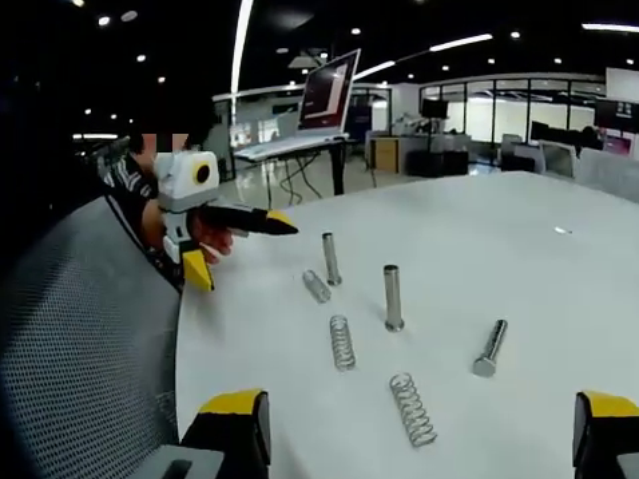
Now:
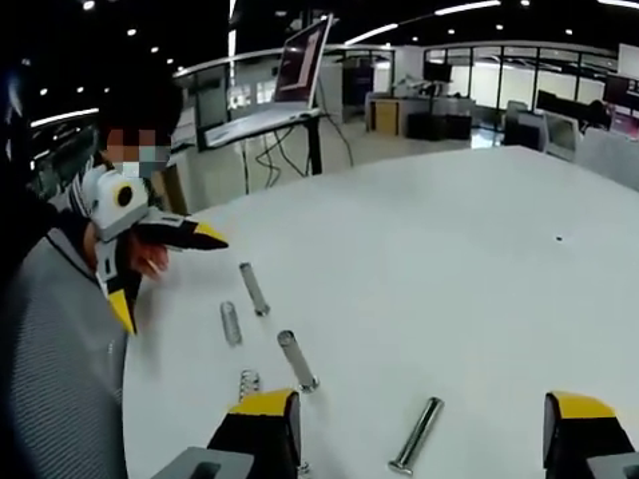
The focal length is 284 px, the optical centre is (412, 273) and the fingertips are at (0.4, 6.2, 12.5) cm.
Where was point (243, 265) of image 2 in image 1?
[326, 235]
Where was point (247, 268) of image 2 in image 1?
[329, 237]
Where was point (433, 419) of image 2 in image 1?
[502, 333]
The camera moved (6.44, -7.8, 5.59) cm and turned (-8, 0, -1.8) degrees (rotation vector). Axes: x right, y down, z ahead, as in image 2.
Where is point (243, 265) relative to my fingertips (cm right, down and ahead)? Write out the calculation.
Match in image 1: (326, 235)
Lens distortion: too large to triangulate
Depth ≈ 22.3 cm
Right of the camera ≈ -15.1 cm
Down from the camera ≈ -0.7 cm
From the fingertips = (right, down, depth) - fingertips = (-15.1, -0.7, 22.3) - (0.4, 6.2, 12.5) = (-15.5, -6.9, 9.8) cm
Between the fingers? no
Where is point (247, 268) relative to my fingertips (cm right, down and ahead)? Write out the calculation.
Match in image 1: (329, 237)
Lens distortion: too large to triangulate
Depth ≈ 22.4 cm
Right of the camera ≈ -14.7 cm
Down from the camera ≈ -0.5 cm
From the fingertips = (right, down, depth) - fingertips = (-14.7, -0.5, 22.4) - (0.4, 6.2, 12.5) = (-15.1, -6.7, 9.9) cm
Between the fingers? no
